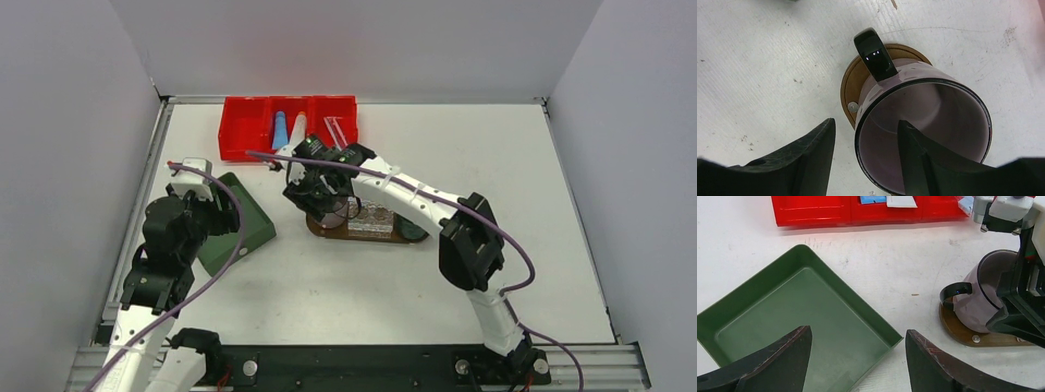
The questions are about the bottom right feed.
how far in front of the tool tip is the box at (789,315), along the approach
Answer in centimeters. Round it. 14 cm.
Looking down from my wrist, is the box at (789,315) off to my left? Yes.
